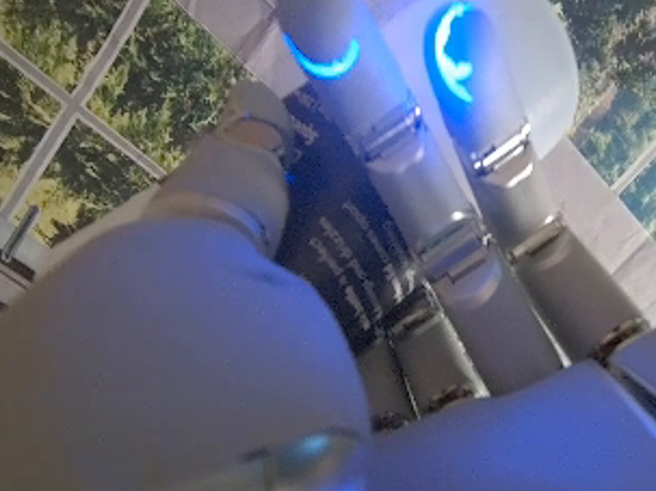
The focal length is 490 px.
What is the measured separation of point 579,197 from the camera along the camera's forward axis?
1.397 ft

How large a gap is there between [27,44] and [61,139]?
66 mm

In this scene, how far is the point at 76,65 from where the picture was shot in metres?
0.456

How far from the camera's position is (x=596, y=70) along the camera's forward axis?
39.5 cm

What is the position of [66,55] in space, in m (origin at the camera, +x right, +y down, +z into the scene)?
(-0.195, -0.134, 0.455)

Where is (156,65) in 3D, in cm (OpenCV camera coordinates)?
(-12.9, -13.1, 44.8)

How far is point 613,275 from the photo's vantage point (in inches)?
17.42

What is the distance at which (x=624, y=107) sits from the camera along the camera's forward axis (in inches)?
15.70

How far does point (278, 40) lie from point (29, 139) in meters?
0.219

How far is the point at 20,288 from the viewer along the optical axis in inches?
20.49

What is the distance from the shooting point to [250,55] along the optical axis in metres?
0.434

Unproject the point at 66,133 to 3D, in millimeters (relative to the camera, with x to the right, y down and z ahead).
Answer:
(-206, -82, 473)

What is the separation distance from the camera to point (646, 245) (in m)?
0.429

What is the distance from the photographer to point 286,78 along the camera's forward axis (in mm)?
434

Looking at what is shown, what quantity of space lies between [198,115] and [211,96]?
0.019m
